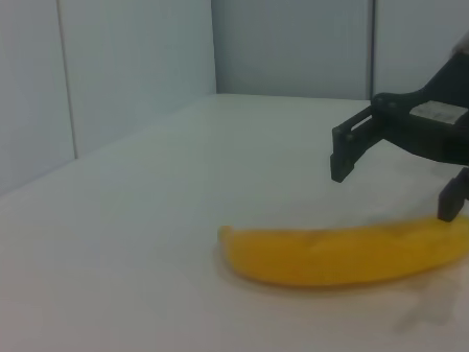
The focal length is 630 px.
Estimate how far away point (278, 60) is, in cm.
100.0
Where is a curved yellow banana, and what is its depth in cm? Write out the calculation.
Position in the image: (383, 252)
Edges: (349, 228), (352, 282)
Apparent size = sqrt((352 - 349)**2 + (282 - 228)**2) = 54 px
Physical size ~ 3.8 cm
Distance from the camera = focal length * physical size / apparent size = 630 * 3.8 / 54 = 44.3 cm
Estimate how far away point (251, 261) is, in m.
0.437
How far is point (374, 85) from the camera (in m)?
0.938
